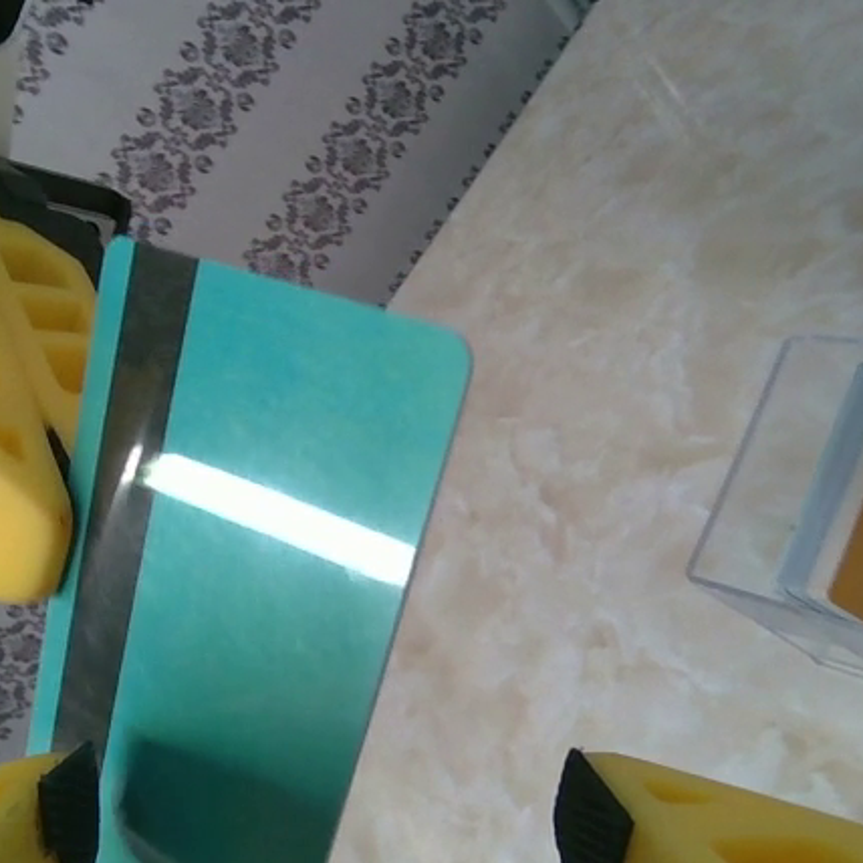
- Where is the teal credit card at pixel (269, 422) relative to my fingertips, in my own frame?
- 0.6 centimeters to the left, 4.3 centimeters up and 1.0 centimeters forward
